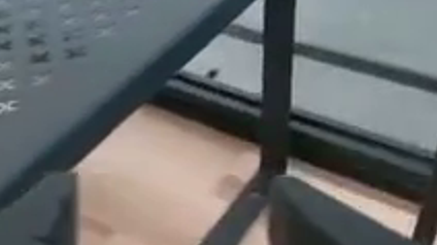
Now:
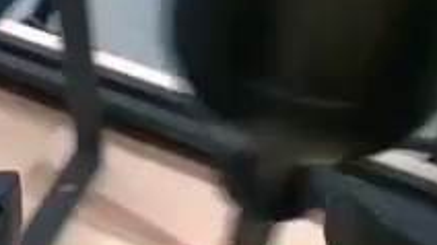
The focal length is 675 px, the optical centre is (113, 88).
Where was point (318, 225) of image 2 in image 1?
out of view
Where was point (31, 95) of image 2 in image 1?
[220, 127]
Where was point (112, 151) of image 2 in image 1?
[292, 172]
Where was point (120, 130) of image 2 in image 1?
[298, 157]
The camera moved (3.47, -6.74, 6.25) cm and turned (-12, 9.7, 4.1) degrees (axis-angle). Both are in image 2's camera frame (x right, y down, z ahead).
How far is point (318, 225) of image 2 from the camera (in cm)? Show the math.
In image 1: out of view, so can't triangulate
Depth ≈ 28.8 cm
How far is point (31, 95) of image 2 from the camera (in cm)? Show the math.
In image 1: (220, 127)
Lens distortion: small
Corrected for the turn = (220, 127) rotated by (12, -9.7, -4.1) degrees = (102, -19)
Disparity in y = -19 − 95 = -114 px
Pixels from centre = -19 − 88 = -107 px
Depth = (focal length × move down − pixels from centre × move ahead) ÷ disparity = (675 × (-6.74) − (-107) × 6.25) ÷ (-114) = (-4549.5 − (-668.75)) ÷ (-114) = -3880.75 ÷ (-114) = 34.0 cm
